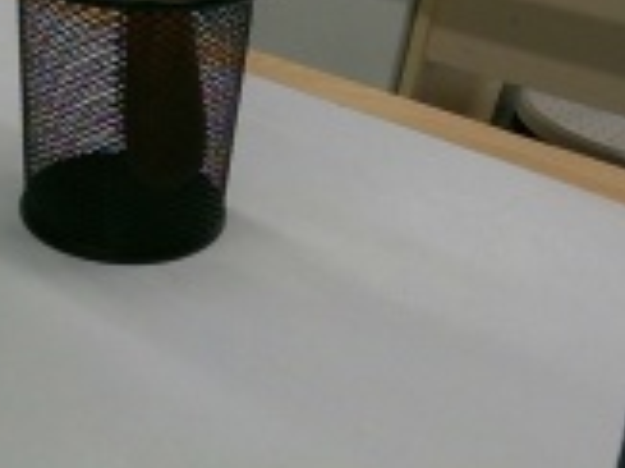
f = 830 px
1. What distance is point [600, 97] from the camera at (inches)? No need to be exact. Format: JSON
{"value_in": 57}
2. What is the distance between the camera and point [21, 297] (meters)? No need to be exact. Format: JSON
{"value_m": 0.27}
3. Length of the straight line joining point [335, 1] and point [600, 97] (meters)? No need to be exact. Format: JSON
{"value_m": 0.47}
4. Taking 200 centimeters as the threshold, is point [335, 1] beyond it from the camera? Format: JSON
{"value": false}
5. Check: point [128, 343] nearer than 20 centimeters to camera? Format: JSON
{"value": false}
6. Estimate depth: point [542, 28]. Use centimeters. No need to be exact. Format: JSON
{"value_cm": 146}
